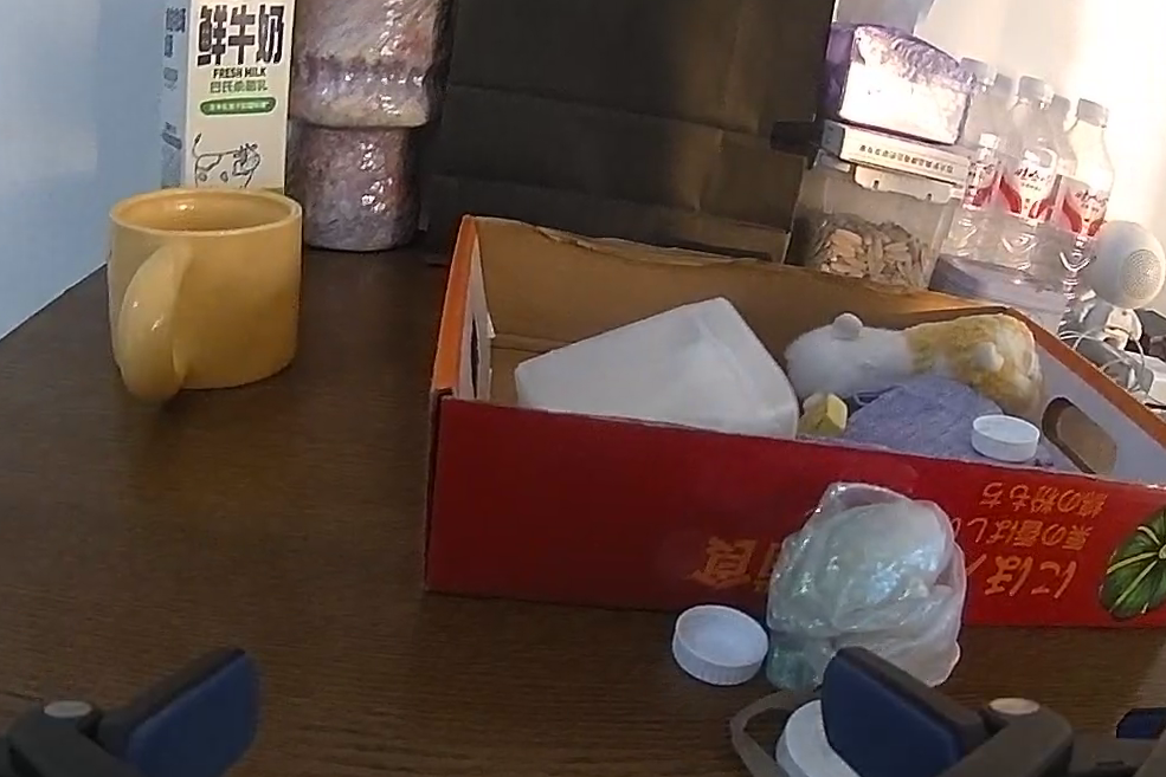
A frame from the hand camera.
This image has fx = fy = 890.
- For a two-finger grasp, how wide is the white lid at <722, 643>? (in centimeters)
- 2.9 cm.
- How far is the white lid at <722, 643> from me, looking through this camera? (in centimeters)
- 26.5 cm.
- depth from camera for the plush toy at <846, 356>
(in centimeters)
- 43.0 cm.
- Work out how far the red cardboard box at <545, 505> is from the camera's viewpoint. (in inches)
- 10.4 in.
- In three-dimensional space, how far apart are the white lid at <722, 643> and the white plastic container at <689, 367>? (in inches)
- 3.7 in.
